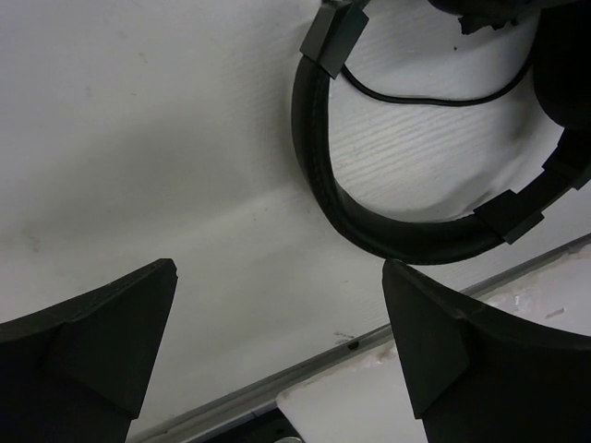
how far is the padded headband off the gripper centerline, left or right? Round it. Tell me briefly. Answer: 13 cm right.
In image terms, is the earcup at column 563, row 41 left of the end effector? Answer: No.
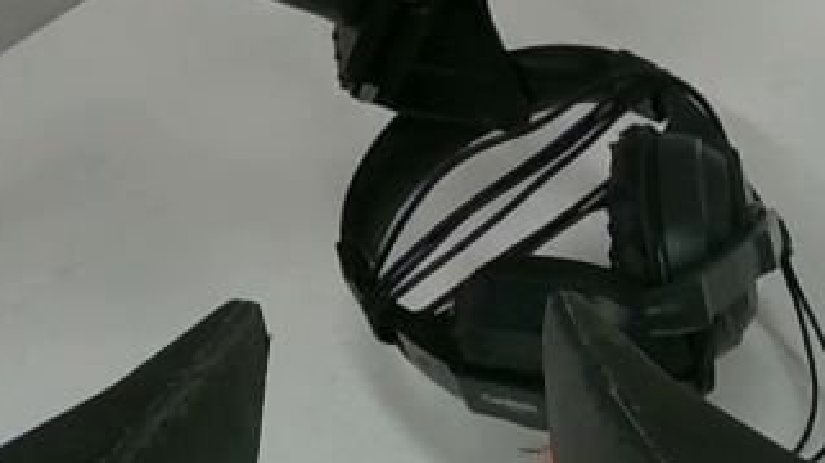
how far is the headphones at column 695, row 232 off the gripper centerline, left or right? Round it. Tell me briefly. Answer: 10 cm right.
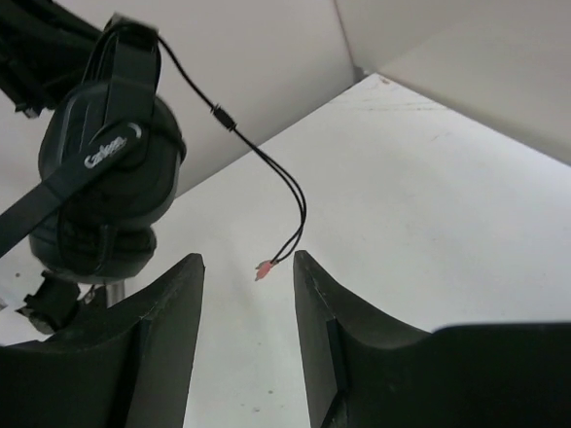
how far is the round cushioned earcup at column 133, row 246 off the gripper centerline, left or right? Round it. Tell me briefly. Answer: 6 cm left.
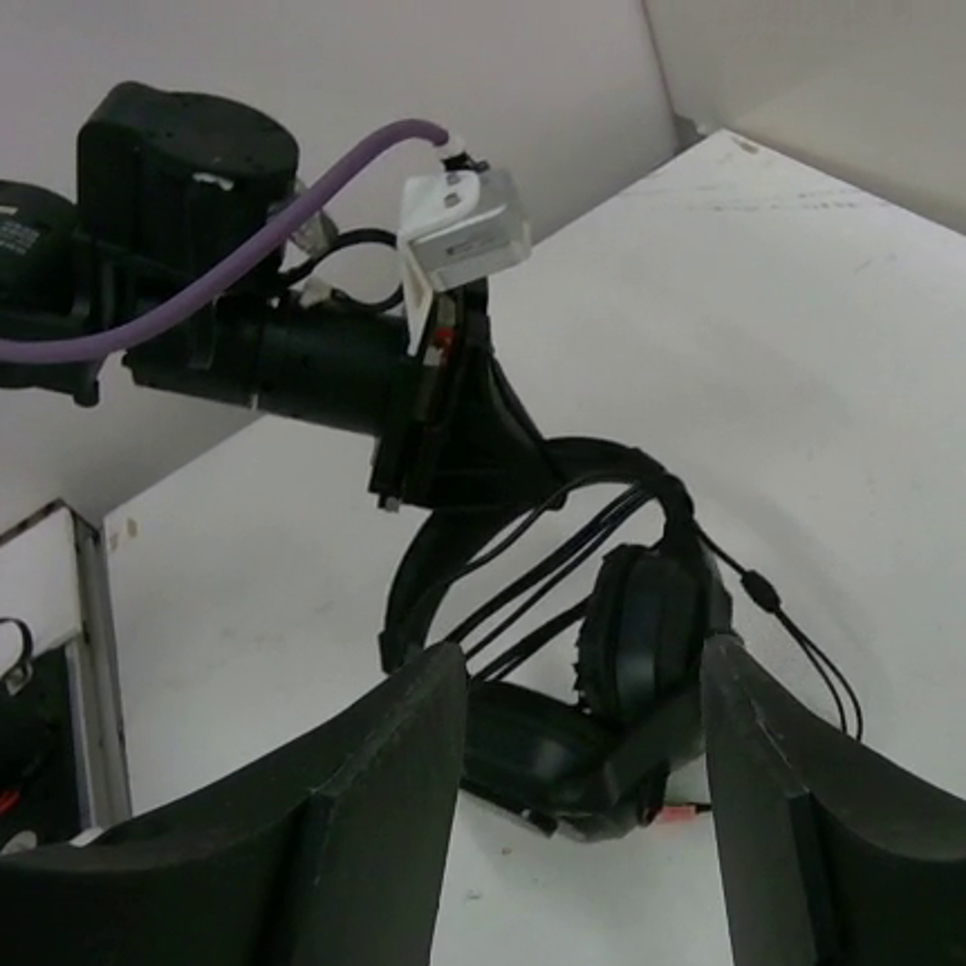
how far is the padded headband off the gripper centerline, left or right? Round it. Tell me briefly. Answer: 8 cm left.
